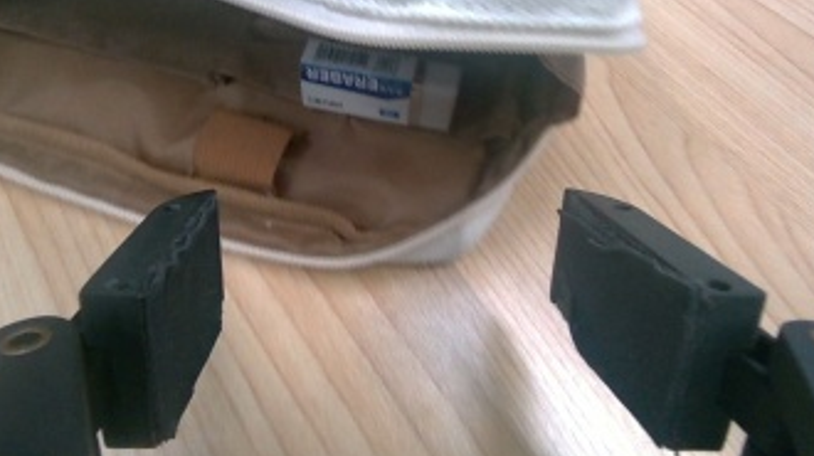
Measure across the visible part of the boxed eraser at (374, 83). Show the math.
Physical span: about 4.3 cm
Opposite edges: (302, 70), (454, 99)
Span in the image = sqrt((454 - 302)^2 + (99 - 70)^2) = 155 px
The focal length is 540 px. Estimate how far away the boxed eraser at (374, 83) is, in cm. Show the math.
Distance = focal length * physical span / span in the image = 540 * 4.3 / 155 = 15.0 cm
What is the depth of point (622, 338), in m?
0.081
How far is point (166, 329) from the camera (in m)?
0.072
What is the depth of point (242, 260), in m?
0.153
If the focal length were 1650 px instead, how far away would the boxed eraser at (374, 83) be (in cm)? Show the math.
Distance = focal length * physical span / span in the image = 1650 * 4.3 / 155 = 45.8 cm
